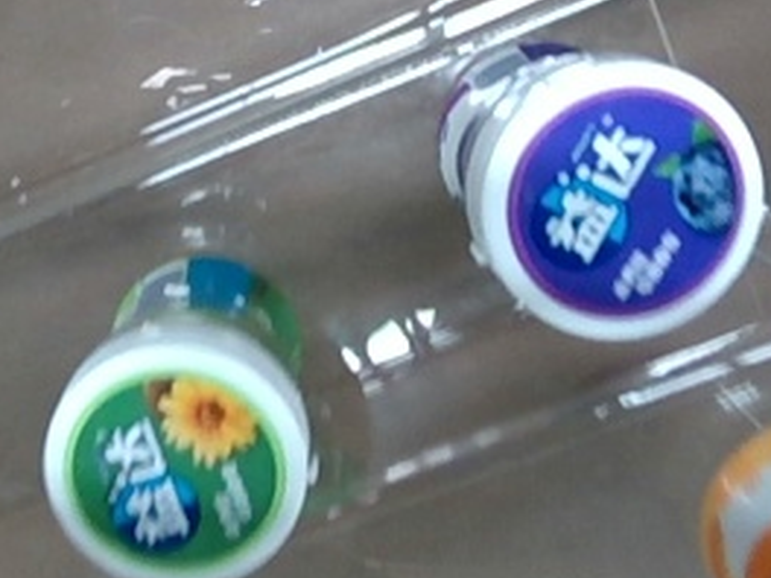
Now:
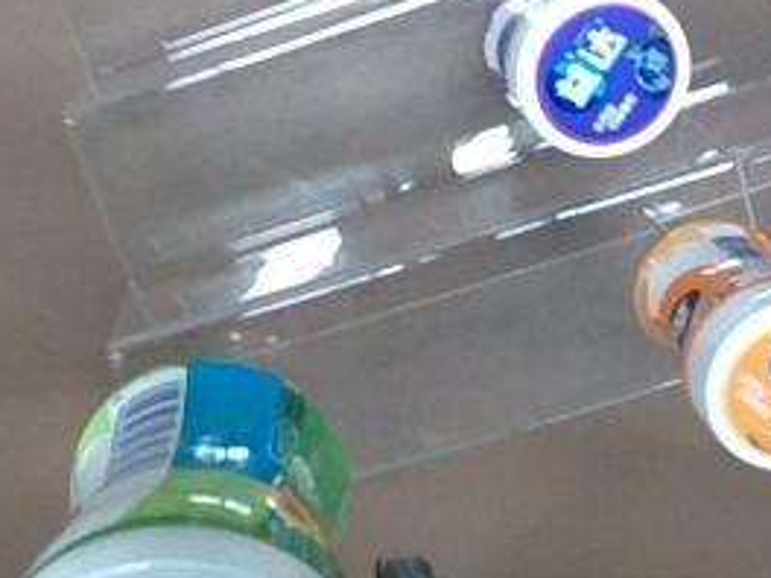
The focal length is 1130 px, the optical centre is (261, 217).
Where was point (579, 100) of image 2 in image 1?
[586, 250]
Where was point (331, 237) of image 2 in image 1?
hidden
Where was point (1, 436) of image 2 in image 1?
out of view
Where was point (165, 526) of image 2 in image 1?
out of view
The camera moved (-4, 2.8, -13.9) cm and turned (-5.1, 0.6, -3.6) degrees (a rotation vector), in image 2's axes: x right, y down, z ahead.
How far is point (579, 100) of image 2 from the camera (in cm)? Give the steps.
In image 1: (586, 250)
Lens distortion: small
Without the rotation = (586, 250) rotated by (5.1, -0.6, 3.6) degrees = (574, 169)
Shift in y = 169 - 100 = 69 px
Pixels from centre = 169 - 217 = -48 px
Depth = (focal length * move down - pixels from centre * move ahead) / shift = (1130 * 2.8 - (-48) * (-13.9)) / 69 = (3164 - 667.2) / 69 = 2496.8 / 69 = 36.2 cm
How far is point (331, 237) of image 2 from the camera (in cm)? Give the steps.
In image 1: hidden, so can't triangulate
Estimated depth ≈ 54.9 cm
